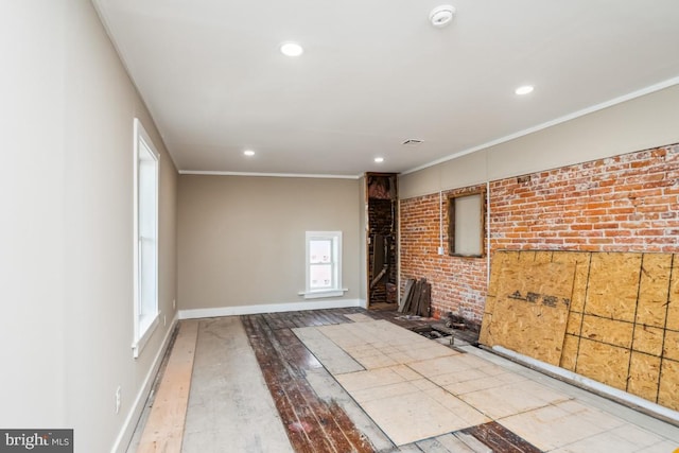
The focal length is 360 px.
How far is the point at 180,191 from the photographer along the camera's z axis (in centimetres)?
624

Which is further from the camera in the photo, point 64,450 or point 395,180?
point 395,180

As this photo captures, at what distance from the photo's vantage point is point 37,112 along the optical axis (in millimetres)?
1221

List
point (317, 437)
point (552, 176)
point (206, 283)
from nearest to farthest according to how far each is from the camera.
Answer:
point (317, 437) < point (552, 176) < point (206, 283)

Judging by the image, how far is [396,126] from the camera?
397 cm

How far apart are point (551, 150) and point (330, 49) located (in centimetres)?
284

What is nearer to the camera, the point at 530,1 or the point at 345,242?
the point at 530,1

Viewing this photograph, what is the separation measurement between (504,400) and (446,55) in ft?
8.94

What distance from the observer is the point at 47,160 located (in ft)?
4.23

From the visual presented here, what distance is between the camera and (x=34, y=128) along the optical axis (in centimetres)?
120

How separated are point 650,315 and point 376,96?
9.48 ft

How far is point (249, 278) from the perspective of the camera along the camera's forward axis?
655 centimetres

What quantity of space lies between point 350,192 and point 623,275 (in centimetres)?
475

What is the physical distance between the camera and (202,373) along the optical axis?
3.61 metres

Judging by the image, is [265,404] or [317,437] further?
[265,404]

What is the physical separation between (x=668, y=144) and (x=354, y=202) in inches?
192

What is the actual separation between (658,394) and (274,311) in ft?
17.5

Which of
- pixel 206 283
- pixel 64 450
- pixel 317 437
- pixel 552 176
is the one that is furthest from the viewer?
pixel 206 283

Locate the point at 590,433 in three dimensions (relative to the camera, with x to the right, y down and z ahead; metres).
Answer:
(1.72, 1.42, 2.44)

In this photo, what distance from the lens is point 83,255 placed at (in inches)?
66.2

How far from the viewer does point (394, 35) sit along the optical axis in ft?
7.18

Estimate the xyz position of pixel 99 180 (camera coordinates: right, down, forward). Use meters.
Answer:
(-1.29, -0.24, 1.91)

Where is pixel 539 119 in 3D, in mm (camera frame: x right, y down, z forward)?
(2119, -1136, 3770)
